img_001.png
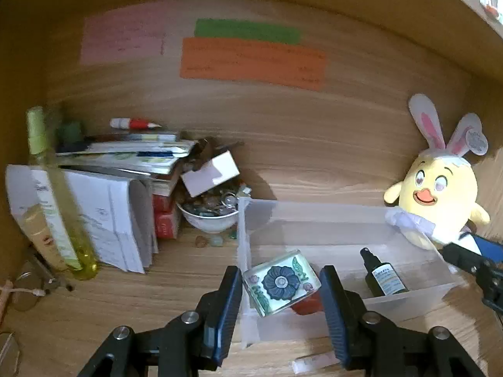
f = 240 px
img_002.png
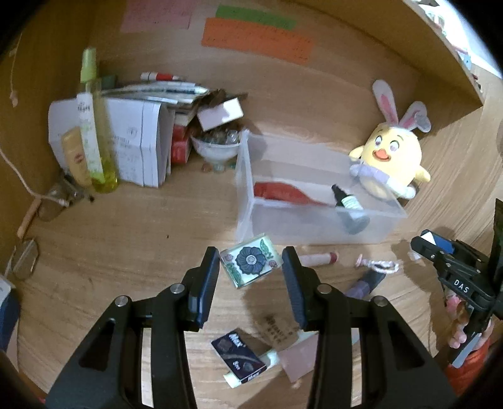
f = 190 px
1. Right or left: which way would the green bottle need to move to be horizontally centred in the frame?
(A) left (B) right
(B)
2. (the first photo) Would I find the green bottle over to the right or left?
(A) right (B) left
(A)
